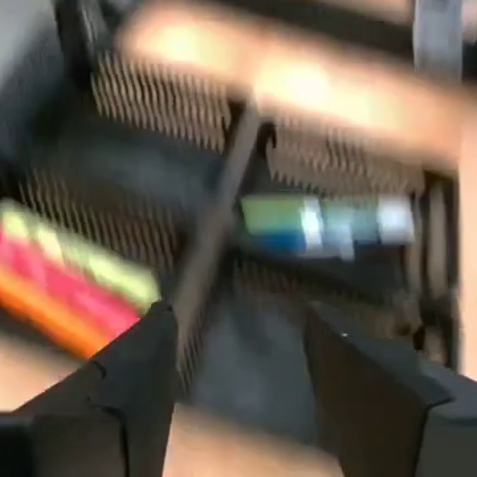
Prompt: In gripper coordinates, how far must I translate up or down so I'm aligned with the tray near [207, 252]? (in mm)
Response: down: 37

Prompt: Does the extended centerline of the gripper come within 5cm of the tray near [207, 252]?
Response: Yes

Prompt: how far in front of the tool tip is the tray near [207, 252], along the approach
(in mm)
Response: 141

